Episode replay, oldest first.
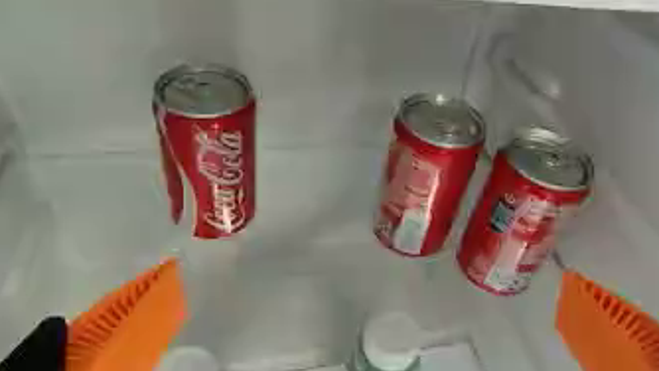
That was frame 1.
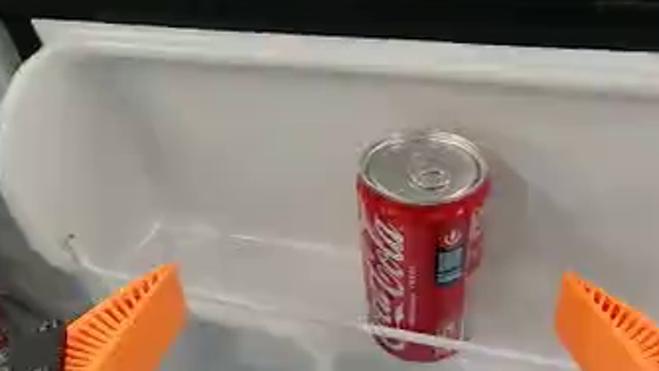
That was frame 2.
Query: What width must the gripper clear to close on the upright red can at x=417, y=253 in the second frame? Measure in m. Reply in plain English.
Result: Width-wise, the upright red can at x=417, y=253 in the second frame comes in at 0.050 m.
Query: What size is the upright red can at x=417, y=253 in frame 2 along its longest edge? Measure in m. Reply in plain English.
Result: Lengthwise, the upright red can at x=417, y=253 in frame 2 comes in at around 0.092 m.
